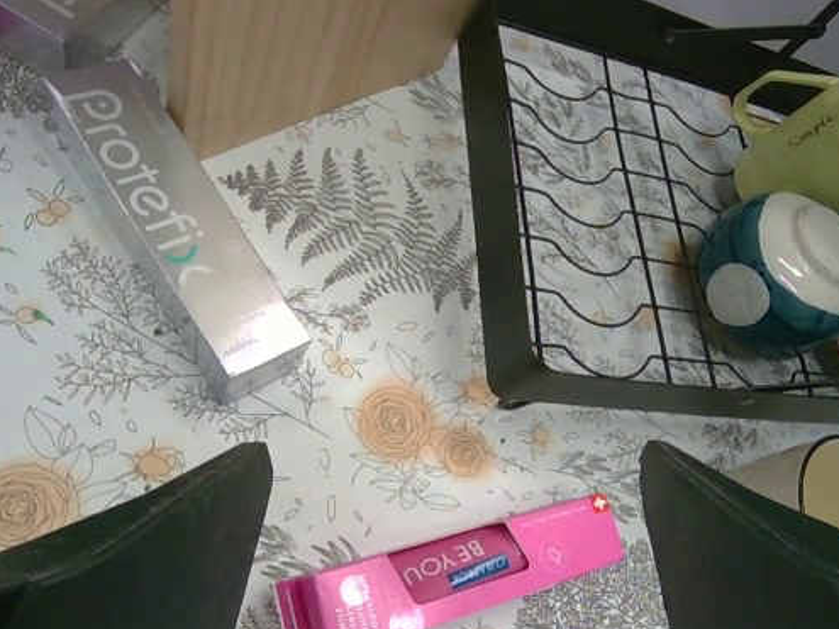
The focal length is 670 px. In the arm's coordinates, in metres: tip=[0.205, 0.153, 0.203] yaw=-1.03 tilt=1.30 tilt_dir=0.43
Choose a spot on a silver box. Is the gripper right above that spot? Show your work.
Silver box: pixel (56, 12)
Going straight down, the gripper lands at: (300, 561)
Gap right in the picture ≈ -0.148 m
Gap up in the picture ≈ 0.242 m
Picture right, in the arm's axes = (cos(yaw), sin(yaw)) = (cos(-1.03), sin(-1.03)) = (0.515, -0.857)
Picture up, in the arm's axes = (-sin(yaw), cos(yaw)) = (0.857, 0.515)
Move = gap right · picture right + gap up · picture up = -0.148 · (0.515, -0.857) + 0.242 · (0.857, 0.515) = (0.131, 0.251) m
Goal = tip + move = (0.205, 0.153) + (0.131, 0.251) = (0.336, 0.404) m
Length of the move = √(0.131² + 0.251²) = 0.283 m
Lined up (within 0.02 m)? 0.283 ≥ 0.02, so no
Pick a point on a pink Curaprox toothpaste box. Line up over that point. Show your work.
Pink Curaprox toothpaste box: pixel (350, 609)
Going straight down, the gripper lands at: (300, 561)
Gap right in the picture ≈ 0.017 m
Gap up in the picture ≈ -0.022 m
Picture right, in the arm's axes = (cos(yaw), sin(yaw)) = (cos(-1.03), sin(-1.03)) = (0.515, -0.857)
Picture up, in the arm's axes = (-sin(yaw), cos(yaw)) = (0.857, 0.515)
Move = gap right · picture right + gap up · picture up = 0.017 · (0.515, -0.857) + (-0.022) · (0.857, 0.515) = (-0.010, -0.026) m
Goal = tip + move = (0.205, 0.153) + (-0.010, -0.026) = (0.195, 0.127) m
Length of the move = √((-0.010)² + (-0.026)²) = 0.028 m
Already lined up (within 0.02 m)? 0.028 ≥ 0.02, so no
